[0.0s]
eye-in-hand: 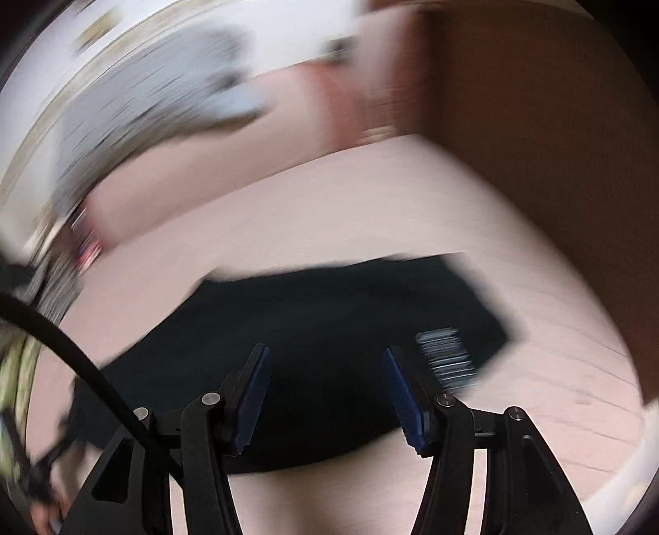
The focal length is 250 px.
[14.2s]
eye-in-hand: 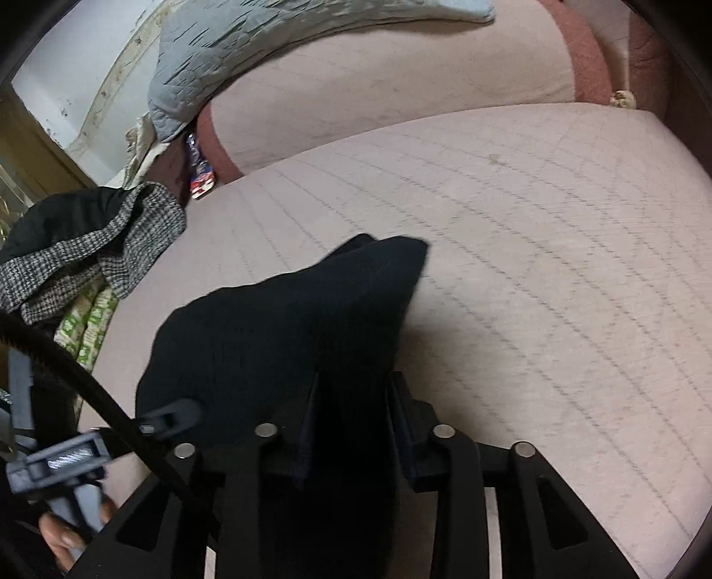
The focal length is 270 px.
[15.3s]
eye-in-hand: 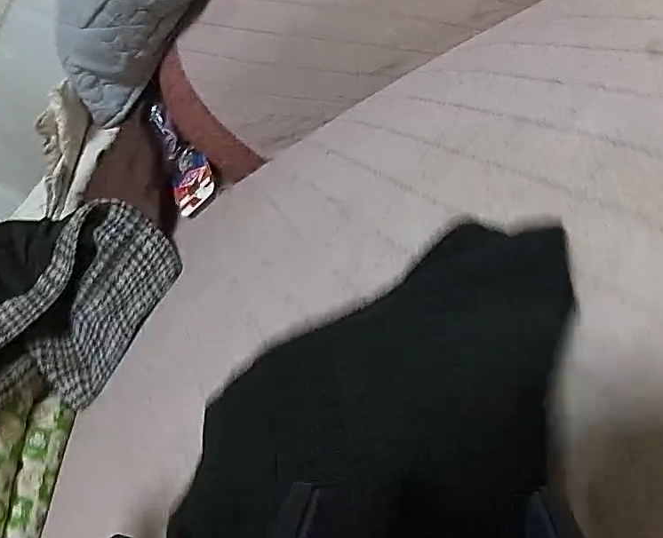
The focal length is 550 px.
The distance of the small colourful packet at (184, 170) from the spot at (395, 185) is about 45.7 centimetres.
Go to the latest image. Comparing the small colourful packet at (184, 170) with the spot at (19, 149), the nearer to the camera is the small colourful packet at (184, 170).
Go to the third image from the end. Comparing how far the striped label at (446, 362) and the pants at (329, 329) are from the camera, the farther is the pants.
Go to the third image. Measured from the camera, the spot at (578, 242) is 19.9 centimetres away.
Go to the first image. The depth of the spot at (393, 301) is 26.3 centimetres.
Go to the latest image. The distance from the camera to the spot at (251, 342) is 36.1 centimetres.
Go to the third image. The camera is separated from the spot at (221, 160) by 66.7 centimetres.
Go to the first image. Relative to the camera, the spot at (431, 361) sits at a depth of 21.7 centimetres.
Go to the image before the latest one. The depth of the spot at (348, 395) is 11.6 centimetres.
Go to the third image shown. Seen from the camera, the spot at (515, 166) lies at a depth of 25.9 centimetres.
